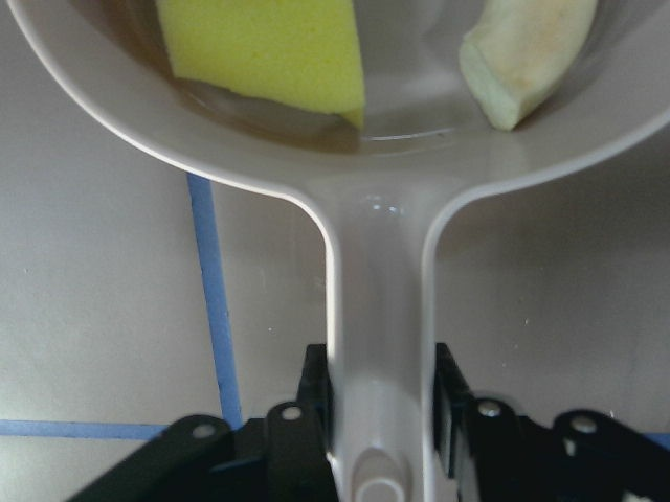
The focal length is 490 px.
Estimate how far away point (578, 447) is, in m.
0.10
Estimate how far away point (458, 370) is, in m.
0.13
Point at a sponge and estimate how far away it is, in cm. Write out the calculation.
Location: (272, 52)
Edges: (171, 64), (361, 64)
Size in pixels = 361 − 171 = 190 px
Actual size ≈ 6.6 cm
Distance from the camera = focal length × actual size / size in pixels = 490 × 6.6 / 190 = 17.0 cm
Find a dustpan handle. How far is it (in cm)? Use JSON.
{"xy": [377, 314], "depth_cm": 14.0}
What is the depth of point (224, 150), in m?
0.16
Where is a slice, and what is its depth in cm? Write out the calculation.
Location: (522, 52)
Edges: (479, 20), (563, 75)
Size in pixels = √((563 − 479)² + (75 − 20)²) = 100 px
Actual size ≈ 3.4 cm
Distance from the camera = focal length × actual size / size in pixels = 490 × 3.4 / 100 = 16.7 cm
